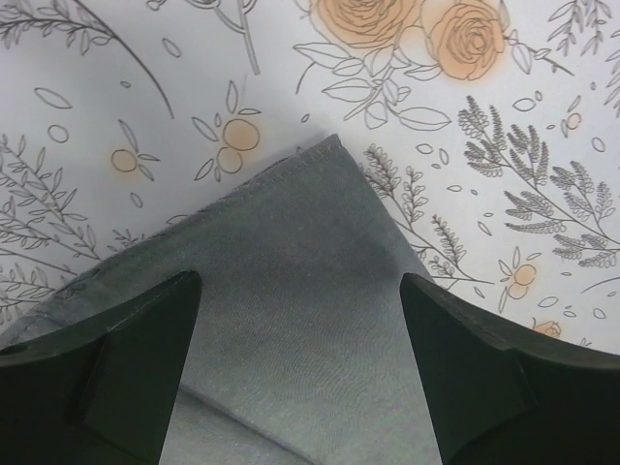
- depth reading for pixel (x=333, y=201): 0.15 m
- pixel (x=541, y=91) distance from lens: 0.14 m
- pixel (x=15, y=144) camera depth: 0.13 m
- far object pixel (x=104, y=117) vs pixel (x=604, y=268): pixel (x=604, y=268)
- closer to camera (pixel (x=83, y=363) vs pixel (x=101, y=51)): pixel (x=83, y=363)
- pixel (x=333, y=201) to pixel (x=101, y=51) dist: 0.09 m
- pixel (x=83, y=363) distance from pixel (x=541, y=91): 0.17 m
